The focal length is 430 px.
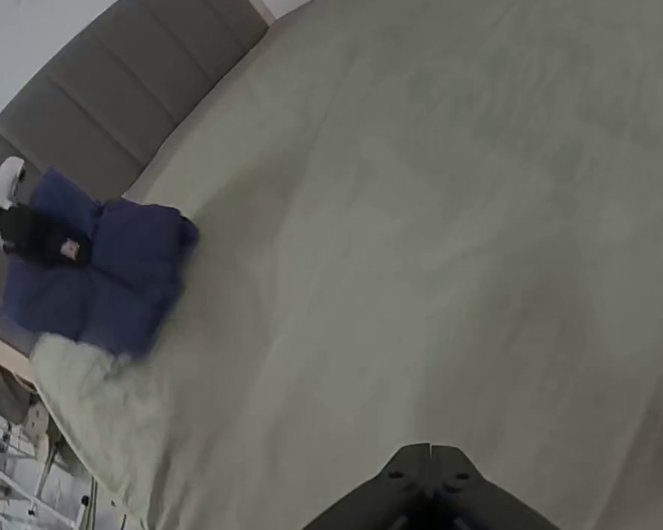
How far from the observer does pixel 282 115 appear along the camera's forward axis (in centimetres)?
53.9

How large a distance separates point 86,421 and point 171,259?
0.672 feet

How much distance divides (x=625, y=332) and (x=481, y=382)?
0.226ft

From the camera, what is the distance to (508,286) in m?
0.198

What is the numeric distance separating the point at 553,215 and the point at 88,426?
47.7 cm

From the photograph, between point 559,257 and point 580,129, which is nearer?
point 559,257

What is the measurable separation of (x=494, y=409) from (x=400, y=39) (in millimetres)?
462

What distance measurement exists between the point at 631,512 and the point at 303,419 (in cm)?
17.3

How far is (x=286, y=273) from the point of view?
321 mm

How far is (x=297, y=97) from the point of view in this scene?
54.9 centimetres

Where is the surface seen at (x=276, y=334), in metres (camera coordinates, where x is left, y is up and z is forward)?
(0.038, -0.047, 0.288)

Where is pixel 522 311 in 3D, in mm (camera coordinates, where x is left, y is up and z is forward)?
(-89, -22, 186)

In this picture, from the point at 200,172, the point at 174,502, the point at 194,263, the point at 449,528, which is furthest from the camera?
the point at 200,172

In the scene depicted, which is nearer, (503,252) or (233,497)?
(503,252)

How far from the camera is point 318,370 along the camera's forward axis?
0.246 m

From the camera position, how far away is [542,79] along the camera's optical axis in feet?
0.902

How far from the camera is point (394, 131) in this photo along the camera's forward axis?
1.138 feet

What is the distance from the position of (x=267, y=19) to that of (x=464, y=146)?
1200 millimetres

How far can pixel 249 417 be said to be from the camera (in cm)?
26.1

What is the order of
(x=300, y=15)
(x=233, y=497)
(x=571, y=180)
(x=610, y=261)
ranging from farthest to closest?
(x=300, y=15)
(x=233, y=497)
(x=571, y=180)
(x=610, y=261)

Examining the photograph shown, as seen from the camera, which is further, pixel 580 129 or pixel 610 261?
pixel 580 129

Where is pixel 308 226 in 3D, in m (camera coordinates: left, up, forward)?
(0.019, 0.030, 0.338)

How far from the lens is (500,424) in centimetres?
16.3
